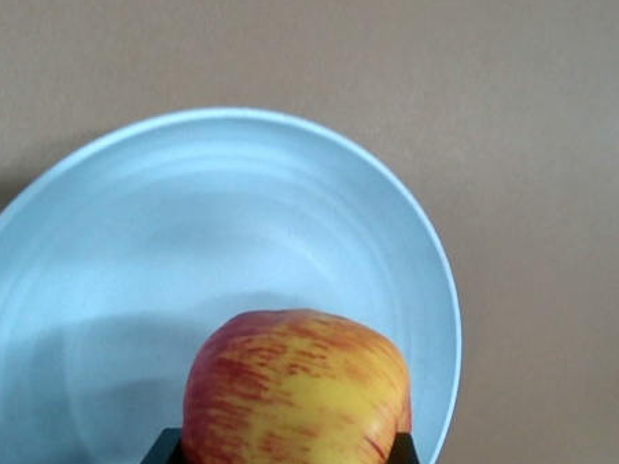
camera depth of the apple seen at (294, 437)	4.9 inches
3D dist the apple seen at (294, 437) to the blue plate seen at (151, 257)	3.8 inches
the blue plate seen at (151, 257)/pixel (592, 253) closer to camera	the blue plate seen at (151, 257)
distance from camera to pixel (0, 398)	6.7 inches
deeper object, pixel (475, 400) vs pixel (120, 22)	pixel (475, 400)
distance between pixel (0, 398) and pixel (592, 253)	12.2 inches
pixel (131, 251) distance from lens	7.5 inches
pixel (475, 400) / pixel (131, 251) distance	7.7 inches
